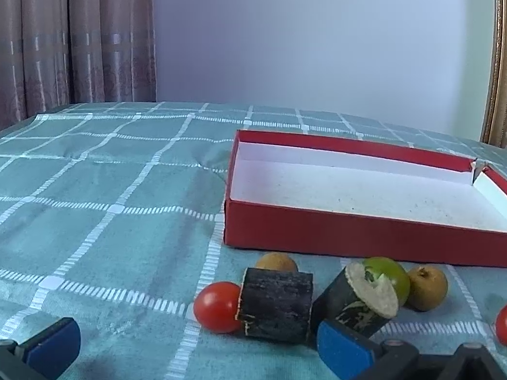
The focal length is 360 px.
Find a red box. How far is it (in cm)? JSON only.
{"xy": [310, 194], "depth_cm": 31.9}
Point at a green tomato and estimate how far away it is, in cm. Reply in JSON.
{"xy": [377, 266], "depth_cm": 18.0}
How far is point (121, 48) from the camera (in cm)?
117.0
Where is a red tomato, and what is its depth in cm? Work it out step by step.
Pixel: (216, 306)
Edges: (215, 282), (218, 332)
Apparent span = √((218 - 215)² + (332 - 282)²) = 50 px
Actual span ≈ 2.5 cm
Distance from the camera = focal length × actual span / apparent span = 360 × 2.5 / 50 = 18.0 cm
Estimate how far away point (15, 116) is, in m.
0.840
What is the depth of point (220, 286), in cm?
17.7
